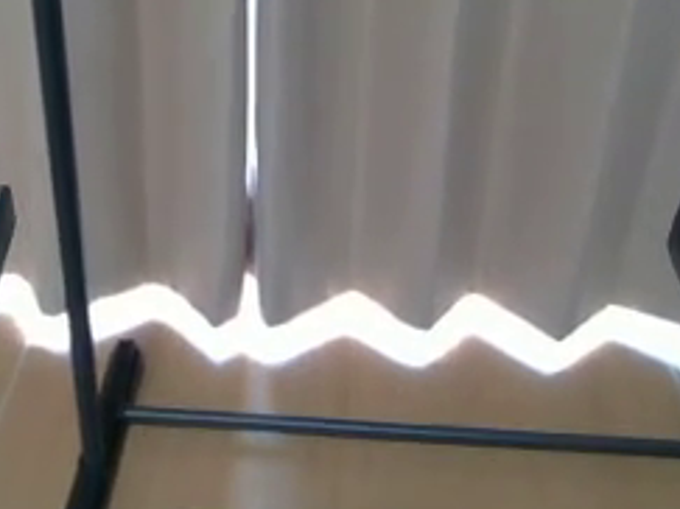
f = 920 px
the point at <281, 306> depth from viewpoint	1157 mm.
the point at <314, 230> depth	1116 mm.
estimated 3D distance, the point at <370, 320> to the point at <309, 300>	85 mm.
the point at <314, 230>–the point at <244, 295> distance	132 mm.
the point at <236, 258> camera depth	1121 mm.
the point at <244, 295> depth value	1167 mm.
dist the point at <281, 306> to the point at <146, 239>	192 mm.
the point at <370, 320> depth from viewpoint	1188 mm.
